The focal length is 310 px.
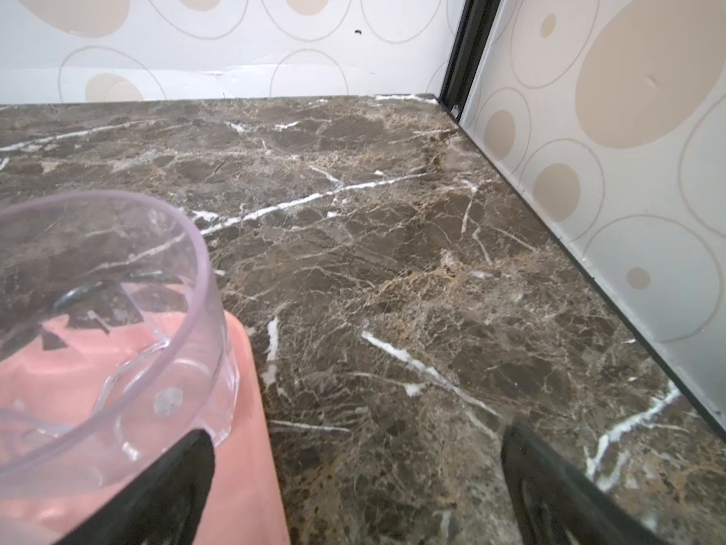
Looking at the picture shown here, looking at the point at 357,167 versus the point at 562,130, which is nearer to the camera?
the point at 357,167

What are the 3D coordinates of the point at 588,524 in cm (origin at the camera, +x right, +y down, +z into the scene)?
(4.5, 4.7, 6.2)

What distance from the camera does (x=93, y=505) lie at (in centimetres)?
12.4

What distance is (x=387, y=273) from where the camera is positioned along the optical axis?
0.22 m

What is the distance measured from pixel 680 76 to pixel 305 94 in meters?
0.36

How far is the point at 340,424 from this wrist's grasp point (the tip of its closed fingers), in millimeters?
66

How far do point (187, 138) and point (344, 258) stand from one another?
0.20m

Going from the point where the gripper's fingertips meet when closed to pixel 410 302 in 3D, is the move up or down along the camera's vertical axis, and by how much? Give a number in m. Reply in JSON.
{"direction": "up", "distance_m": 0.031}

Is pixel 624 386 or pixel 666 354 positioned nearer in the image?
pixel 624 386

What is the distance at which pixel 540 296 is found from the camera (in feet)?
0.72

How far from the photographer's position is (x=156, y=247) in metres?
0.11

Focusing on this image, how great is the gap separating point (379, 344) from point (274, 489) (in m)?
0.09

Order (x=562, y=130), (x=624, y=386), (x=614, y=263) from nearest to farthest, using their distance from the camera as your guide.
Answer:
(x=624, y=386) → (x=614, y=263) → (x=562, y=130)

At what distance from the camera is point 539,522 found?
0.08 metres

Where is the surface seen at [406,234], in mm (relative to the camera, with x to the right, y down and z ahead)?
(34, -29, 243)

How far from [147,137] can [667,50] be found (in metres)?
0.44

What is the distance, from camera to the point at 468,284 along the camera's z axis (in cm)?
21.9

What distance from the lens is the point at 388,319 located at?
195 mm

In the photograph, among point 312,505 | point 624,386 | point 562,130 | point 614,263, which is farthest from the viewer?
point 562,130

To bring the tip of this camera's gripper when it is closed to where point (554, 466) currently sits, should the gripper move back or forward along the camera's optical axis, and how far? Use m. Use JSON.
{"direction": "back", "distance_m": 0.020}

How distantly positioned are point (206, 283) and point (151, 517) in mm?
53

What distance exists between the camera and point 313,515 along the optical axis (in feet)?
0.44

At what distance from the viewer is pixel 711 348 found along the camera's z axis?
233 millimetres

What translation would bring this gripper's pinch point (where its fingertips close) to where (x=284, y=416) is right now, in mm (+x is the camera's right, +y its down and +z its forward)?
(-38, 19, 60)

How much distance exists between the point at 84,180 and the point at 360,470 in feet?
0.95

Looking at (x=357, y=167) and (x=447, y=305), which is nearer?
(x=447, y=305)

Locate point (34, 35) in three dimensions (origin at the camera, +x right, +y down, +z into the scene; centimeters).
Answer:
(-32.4, -21.9, 29.3)
